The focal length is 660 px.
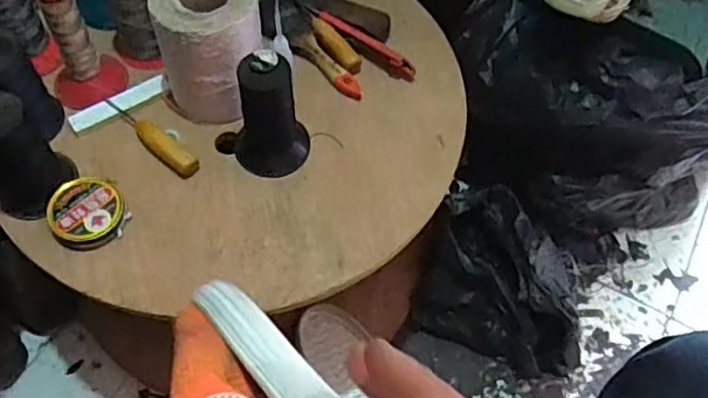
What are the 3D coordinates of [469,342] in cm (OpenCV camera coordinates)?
(15.6, 19.3, 90.2)

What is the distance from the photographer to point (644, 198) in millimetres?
989

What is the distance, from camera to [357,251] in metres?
0.642

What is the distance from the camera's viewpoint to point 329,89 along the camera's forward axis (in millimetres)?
736

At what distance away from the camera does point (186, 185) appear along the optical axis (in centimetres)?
66.9

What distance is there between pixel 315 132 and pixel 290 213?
10.1 cm

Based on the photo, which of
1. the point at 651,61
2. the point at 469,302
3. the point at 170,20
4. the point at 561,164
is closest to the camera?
the point at 170,20

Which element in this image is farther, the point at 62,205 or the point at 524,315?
the point at 524,315

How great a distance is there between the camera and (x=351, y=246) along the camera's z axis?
0.643 meters

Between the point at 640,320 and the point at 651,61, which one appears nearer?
the point at 651,61

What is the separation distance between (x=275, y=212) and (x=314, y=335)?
0.291m

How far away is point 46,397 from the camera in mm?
876

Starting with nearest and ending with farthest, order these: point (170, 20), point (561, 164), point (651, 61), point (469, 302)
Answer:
point (170, 20)
point (651, 61)
point (469, 302)
point (561, 164)

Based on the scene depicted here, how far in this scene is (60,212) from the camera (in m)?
0.630

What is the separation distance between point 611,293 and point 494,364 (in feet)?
0.707

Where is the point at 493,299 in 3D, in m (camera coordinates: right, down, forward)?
(0.180, 0.129, 0.866)

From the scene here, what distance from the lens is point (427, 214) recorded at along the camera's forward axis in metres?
0.667

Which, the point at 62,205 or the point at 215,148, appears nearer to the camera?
the point at 62,205

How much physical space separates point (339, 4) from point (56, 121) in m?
0.356

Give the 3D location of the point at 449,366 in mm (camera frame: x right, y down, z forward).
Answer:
(131, 229, 915)

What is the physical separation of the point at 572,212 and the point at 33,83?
715mm

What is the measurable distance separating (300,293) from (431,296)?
0.345 m

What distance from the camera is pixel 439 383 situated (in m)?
0.238
